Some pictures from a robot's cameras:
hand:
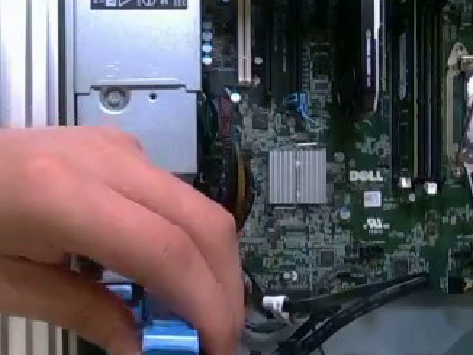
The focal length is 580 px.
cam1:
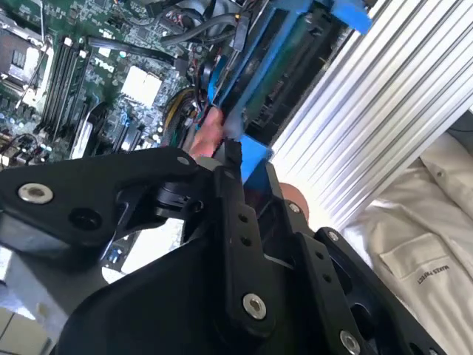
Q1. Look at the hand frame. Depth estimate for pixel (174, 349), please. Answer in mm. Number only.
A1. 160

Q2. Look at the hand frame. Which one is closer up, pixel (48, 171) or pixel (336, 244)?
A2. pixel (48, 171)

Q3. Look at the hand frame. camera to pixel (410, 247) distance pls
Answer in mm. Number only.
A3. 467

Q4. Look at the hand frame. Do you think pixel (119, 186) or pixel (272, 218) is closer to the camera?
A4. pixel (119, 186)

